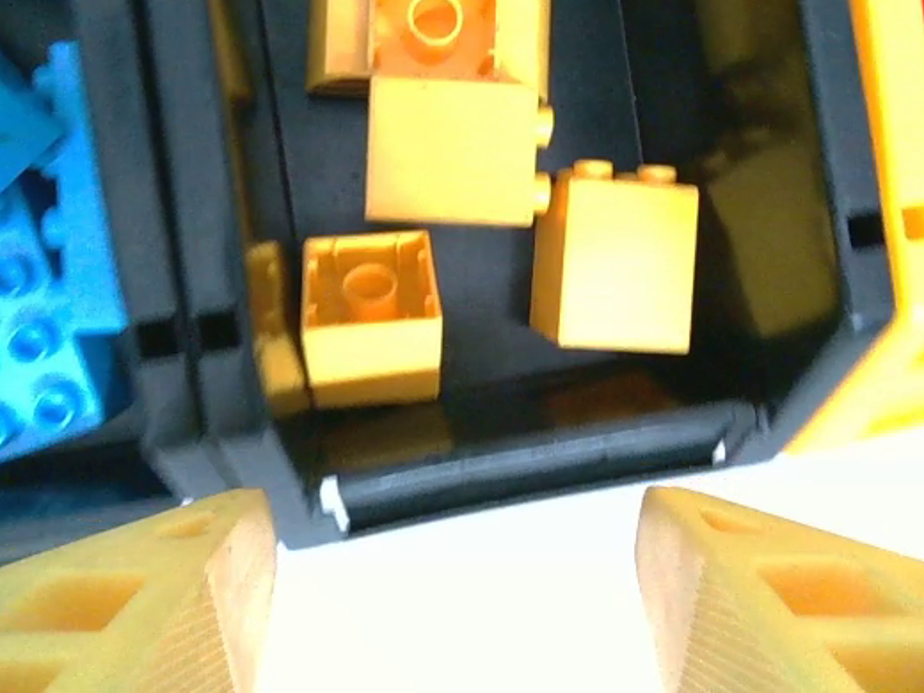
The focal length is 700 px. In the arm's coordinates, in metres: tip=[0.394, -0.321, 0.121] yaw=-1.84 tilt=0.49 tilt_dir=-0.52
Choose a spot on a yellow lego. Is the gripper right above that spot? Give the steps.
Yellow lego: at (613, 249)
Spot straight below the gripper: (416, 429)
Offset right in the picture ≈ 0.046 m
Offset up in the picture ≈ 0.040 m
Picture right, in the arm's axes = (cos(yaw), sin(yaw)) = (cos(-1.84), sin(-1.84)) = (-0.266, -0.964)
Picture up, in the arm's axes = (-sin(yaw), cos(yaw)) = (0.964, -0.266)
Move = offset right × picture right + offset up × picture up = 0.046 × (-0.266, -0.964) + 0.040 × (0.964, -0.266) = (0.026, -0.055) m
Target = tip + move = (0.394, -0.321) + (0.026, -0.055) = (0.420, -0.376) m
Length of the move = √(0.026² + (-0.055)²) = 0.061 m
Lined up (within 0.02 m)? 0.061 ≥ 0.02, so no
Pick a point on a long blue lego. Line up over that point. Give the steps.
Long blue lego: at (77, 230)
Spot straight below the gripper: (416, 429)
Offset right in the picture ≈ -0.073 m
Offset up in the picture ≈ 0.045 m
Picture right, in the arm's axes = (cos(yaw), sin(yaw)) = (cos(-1.84), sin(-1.84)) = (-0.266, -0.964)
Picture up, in the arm's axes = (-sin(yaw), cos(yaw)) = (0.964, -0.266)
Move = offset right × picture right + offset up × picture up = -0.073 × (-0.266, -0.964) + 0.045 × (0.964, -0.266) = (0.063, 0.058) m
Target = tip + move = (0.394, -0.321) + (0.063, 0.058) = (0.457, -0.263) m
Length of the move = √(0.063² + 0.058²) = 0.086 m
Lined up before the move (within 0.02 m)? 0.086 ≥ 0.02, so no
